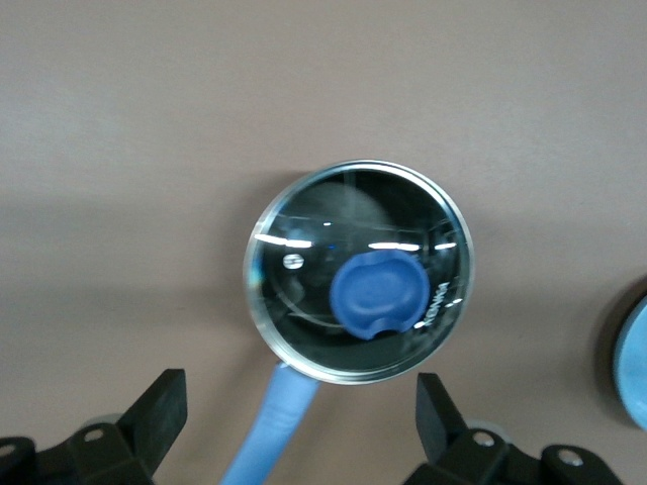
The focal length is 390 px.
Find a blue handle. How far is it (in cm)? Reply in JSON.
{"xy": [268, 429], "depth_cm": 29.9}
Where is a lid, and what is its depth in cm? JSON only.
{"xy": [304, 284], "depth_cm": 30.6}
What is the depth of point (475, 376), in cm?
41.1
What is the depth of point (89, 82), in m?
0.325
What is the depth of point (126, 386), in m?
0.372
